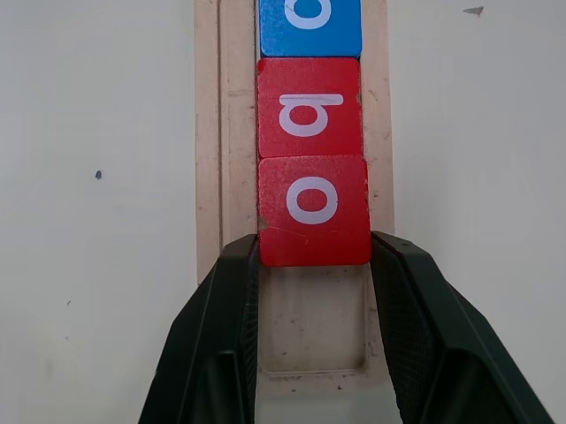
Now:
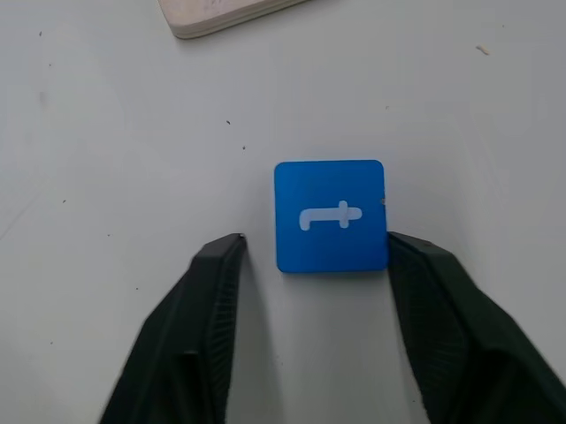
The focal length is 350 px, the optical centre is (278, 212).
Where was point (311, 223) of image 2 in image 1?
moved
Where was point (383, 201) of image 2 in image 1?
moved
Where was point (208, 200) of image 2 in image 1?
out of view
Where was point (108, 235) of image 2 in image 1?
out of view
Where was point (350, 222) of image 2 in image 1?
moved
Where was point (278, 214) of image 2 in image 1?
moved
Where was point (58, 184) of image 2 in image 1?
out of view
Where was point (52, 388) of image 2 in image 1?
out of view
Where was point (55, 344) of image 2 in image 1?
out of view
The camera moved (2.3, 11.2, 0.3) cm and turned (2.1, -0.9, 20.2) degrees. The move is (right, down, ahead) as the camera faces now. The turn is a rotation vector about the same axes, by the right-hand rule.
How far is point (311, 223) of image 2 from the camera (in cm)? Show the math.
Match in image 1: it moved, so can't triangulate
Depth ~ 9.6 cm
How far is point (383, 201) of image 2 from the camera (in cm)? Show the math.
Match in image 1: it moved, so can't triangulate
Depth ~ 9.5 cm
